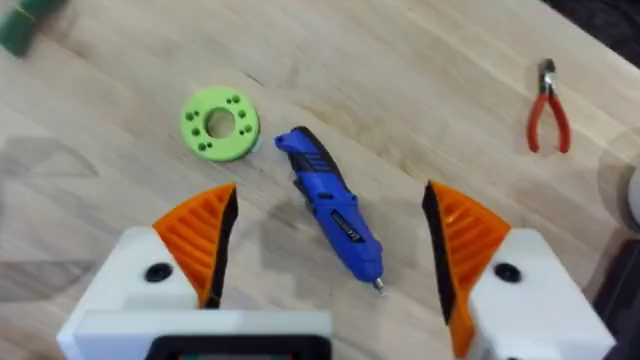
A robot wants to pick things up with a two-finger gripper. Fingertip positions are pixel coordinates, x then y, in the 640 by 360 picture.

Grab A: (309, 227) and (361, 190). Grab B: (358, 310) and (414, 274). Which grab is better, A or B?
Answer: A

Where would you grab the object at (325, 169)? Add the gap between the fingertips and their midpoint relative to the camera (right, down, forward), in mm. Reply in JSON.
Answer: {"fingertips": [[312, 230], [365, 196]], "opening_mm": 77, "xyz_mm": [18, 47, 438]}

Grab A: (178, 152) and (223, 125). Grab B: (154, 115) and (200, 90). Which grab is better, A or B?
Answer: A

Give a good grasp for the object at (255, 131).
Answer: [[185, 154], [221, 127]]

